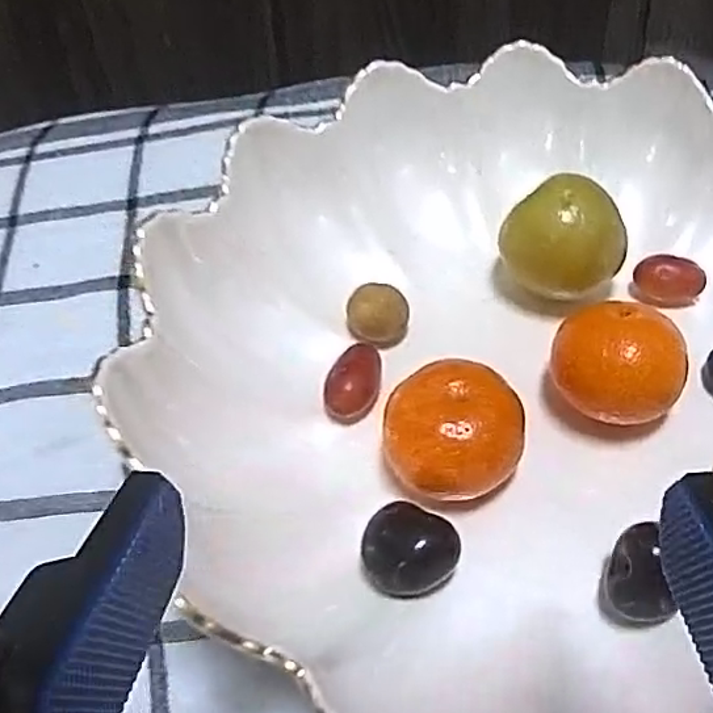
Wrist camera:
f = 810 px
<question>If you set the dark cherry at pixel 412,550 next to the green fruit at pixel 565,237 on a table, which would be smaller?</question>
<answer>the dark cherry</answer>
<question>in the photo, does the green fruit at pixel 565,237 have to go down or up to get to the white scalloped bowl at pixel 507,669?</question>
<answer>down</answer>
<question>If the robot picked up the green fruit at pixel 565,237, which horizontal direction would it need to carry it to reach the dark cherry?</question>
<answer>left</answer>
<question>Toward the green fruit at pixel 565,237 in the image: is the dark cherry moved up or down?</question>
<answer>up</answer>
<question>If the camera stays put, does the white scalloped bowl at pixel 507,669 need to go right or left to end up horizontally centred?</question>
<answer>left</answer>
